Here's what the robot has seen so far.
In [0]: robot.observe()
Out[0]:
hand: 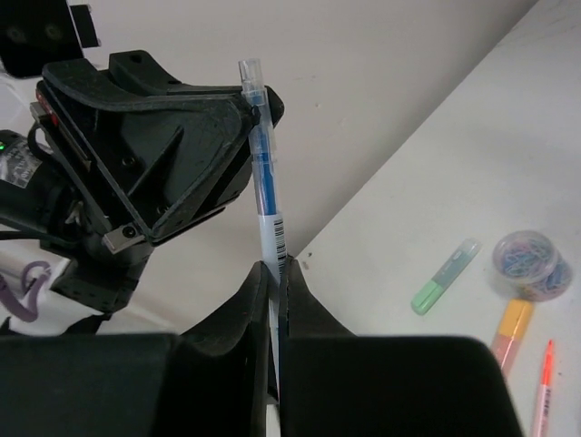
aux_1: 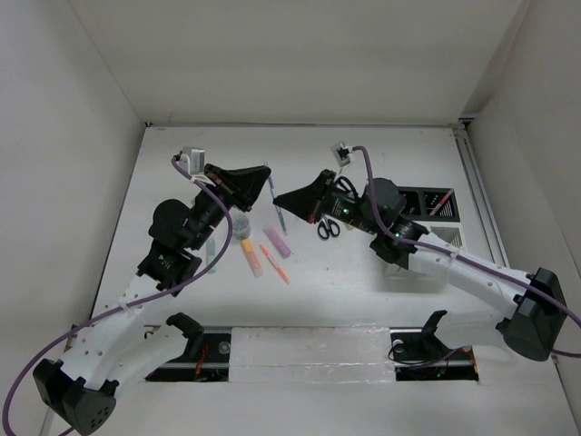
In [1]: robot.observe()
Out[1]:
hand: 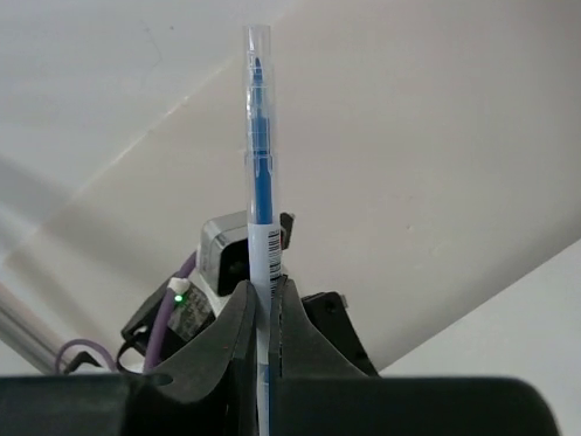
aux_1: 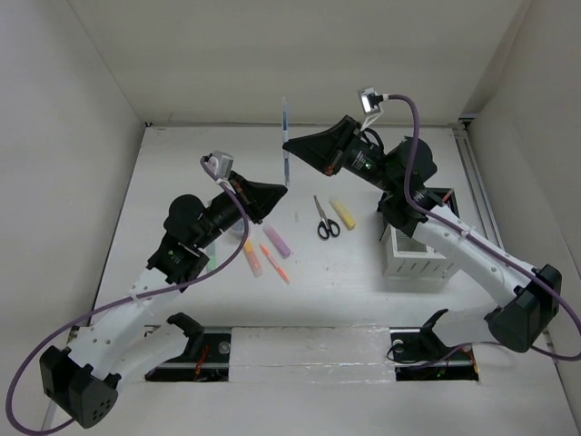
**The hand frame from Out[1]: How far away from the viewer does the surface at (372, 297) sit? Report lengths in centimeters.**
79.5 cm.

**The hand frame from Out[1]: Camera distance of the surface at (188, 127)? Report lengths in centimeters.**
The camera is 68.4 cm from the surface at (188, 127).

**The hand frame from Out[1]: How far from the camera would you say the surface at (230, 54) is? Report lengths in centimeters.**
Maybe 65.8 cm.

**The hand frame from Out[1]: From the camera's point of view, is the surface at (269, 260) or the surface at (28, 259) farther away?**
The surface at (28, 259), I'd say.

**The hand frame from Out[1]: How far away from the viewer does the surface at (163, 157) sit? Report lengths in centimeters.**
The camera is 69.6 cm from the surface at (163, 157).

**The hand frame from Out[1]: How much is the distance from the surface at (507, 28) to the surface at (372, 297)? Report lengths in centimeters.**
approx 46.1 cm

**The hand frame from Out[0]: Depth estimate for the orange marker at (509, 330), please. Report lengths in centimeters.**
37.1 cm.

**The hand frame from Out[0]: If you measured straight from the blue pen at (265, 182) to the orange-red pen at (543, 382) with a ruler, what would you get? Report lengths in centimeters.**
approx 36.3 cm

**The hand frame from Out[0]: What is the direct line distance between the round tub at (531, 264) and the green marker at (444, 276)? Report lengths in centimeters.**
Estimated: 11.9 cm.

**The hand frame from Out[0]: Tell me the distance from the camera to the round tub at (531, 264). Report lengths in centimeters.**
Close to 36.0 cm.

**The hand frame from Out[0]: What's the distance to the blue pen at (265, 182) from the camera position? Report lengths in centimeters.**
The camera is 13.2 cm from the blue pen at (265, 182).

